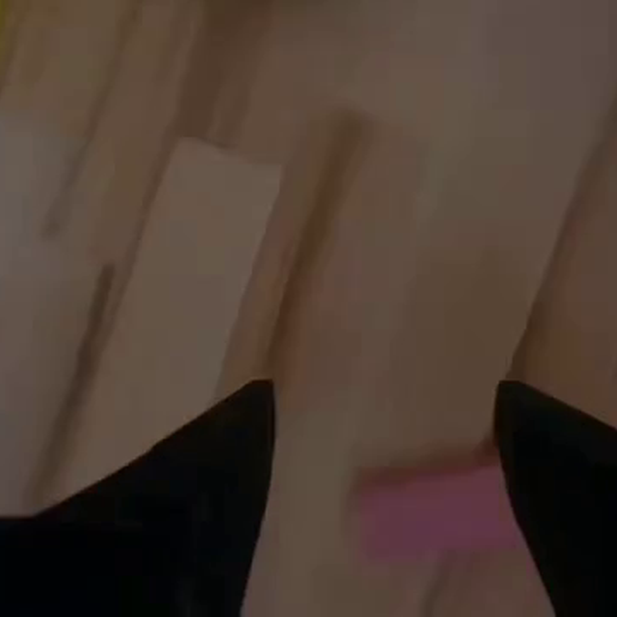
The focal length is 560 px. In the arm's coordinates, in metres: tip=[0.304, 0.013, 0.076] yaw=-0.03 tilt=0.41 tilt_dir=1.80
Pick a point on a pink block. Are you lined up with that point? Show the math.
Pink block: pixel (429, 508)
Where the gripper would land: (396, 379)
Gap right in the picture ≈ 0.011 m
Gap up in the picture ≈ -0.046 m
Picture right, in the arm's axes = (cos(yaw), sin(yaw)) = (cos(-0.03), sin(-0.03)) = (1.000, -0.030)
Picture up, in the arm's axes = (-sin(yaw), cos(yaw)) = (0.030, 1.000)
Move = gap right × picture right + gap up × picture up = 0.011 × (1.000, -0.030) + (-0.046) × (0.030, 1.000) = (0.010, -0.046) m
Goal = tip + move = (0.304, 0.013) + (0.010, -0.046) = (0.314, -0.033) m
Length of the move = √(0.010² + (-0.046)²) = 0.047 m
Lined up (within 0.02 m)? 0.047 ≥ 0.02, so no
